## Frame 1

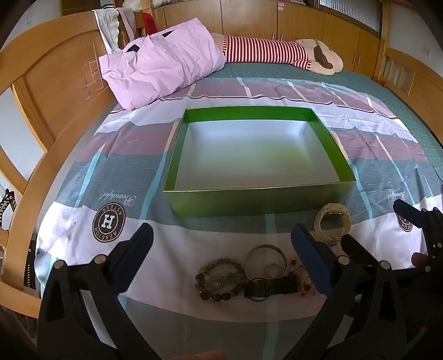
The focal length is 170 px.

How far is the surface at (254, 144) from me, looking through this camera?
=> About 0.359 metres.
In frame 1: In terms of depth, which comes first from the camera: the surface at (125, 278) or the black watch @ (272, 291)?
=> The surface at (125, 278).
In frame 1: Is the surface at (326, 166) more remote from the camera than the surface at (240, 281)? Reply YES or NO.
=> YES.
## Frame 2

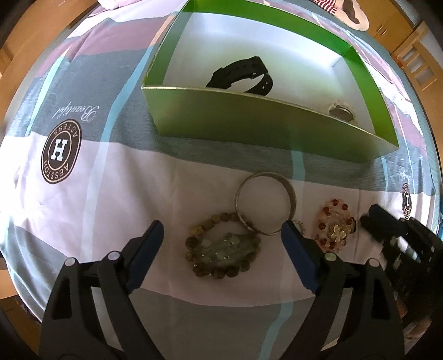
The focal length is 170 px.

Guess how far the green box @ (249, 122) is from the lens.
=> About 0.125 metres.
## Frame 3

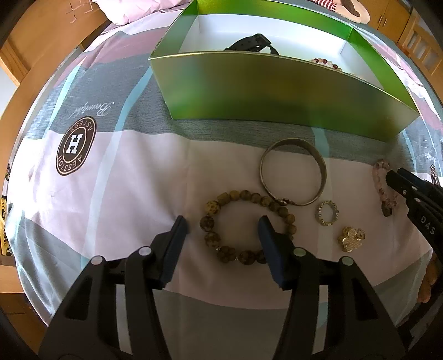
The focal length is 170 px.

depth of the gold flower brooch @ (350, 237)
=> About 0.108 metres.
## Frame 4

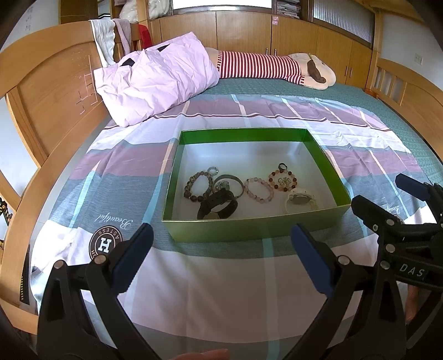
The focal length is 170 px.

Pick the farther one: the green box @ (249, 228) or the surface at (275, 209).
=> The surface at (275, 209).
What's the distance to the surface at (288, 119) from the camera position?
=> About 0.515 metres.
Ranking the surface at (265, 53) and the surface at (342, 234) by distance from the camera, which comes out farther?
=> The surface at (265, 53).
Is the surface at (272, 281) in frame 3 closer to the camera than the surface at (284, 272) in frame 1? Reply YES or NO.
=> YES.
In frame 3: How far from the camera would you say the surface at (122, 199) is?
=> About 0.130 metres.
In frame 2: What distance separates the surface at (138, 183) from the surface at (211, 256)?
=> About 0.093 metres.
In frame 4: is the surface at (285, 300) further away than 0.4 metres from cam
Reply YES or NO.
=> NO.
